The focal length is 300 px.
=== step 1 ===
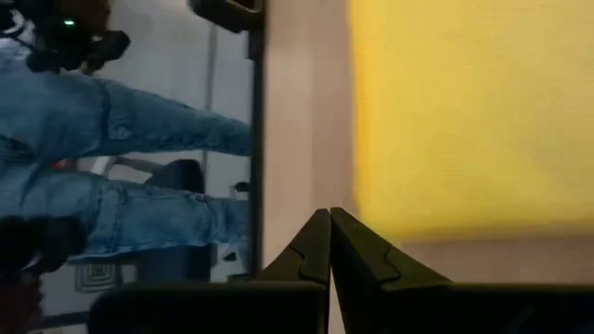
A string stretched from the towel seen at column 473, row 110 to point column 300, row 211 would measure 0.11 m.
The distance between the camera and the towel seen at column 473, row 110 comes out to 0.12 m.
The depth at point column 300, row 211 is 0.18 m.
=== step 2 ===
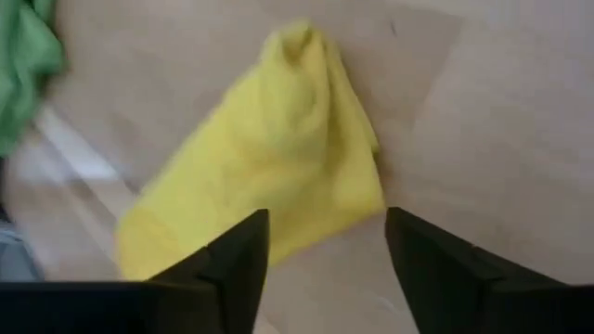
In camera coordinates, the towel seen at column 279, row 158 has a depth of 0.14 m.
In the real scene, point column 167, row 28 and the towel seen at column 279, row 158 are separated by 0.16 m, point to point.
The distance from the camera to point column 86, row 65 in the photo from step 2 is 0.31 m.
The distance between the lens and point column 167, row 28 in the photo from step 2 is 0.23 m.
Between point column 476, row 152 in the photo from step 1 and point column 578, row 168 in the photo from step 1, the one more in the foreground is point column 578, row 168 in the photo from step 1.
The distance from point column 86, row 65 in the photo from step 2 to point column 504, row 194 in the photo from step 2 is 0.38 m.
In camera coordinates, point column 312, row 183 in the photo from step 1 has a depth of 0.18 m.
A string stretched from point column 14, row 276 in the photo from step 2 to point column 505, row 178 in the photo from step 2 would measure 0.65 m.
